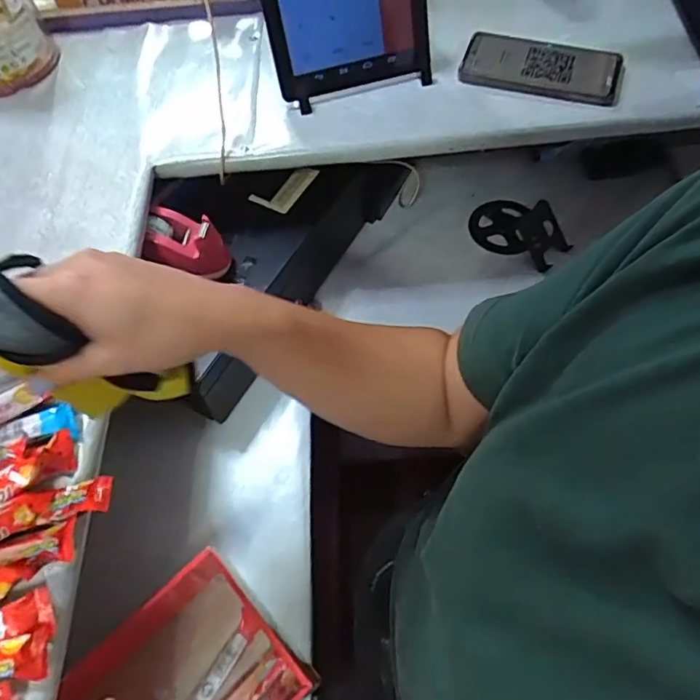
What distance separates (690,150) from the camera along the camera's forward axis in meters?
0.730

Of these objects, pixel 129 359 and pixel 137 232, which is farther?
pixel 137 232

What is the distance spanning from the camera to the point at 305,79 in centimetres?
57.5

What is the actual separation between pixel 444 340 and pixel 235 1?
0.531 metres

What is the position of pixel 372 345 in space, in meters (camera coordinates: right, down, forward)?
(0.017, -0.003, 0.396)

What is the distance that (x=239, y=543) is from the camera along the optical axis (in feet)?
1.835

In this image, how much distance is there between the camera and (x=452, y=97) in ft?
1.901

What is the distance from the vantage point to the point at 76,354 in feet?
0.985

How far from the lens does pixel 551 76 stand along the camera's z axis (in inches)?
22.47

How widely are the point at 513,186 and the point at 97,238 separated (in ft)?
1.766

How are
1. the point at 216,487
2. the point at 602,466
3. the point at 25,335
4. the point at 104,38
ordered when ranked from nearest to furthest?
the point at 602,466
the point at 25,335
the point at 216,487
the point at 104,38

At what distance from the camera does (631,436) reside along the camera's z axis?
0.231m

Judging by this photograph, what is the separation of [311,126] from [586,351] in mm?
414

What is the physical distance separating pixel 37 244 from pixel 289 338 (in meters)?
0.330

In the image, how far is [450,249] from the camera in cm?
73.4

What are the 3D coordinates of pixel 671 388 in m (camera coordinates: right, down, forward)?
(0.130, 0.016, 0.221)

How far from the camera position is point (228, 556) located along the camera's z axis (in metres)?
0.554

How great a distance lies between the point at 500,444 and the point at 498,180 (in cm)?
54.7

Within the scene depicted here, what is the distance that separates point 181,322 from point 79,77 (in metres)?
0.502

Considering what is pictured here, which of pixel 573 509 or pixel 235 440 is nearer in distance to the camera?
pixel 573 509

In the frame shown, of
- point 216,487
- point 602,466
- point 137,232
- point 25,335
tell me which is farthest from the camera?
point 216,487

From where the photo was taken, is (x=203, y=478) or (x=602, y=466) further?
(x=203, y=478)

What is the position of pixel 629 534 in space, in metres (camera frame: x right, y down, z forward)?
(0.112, 0.074, 0.220)
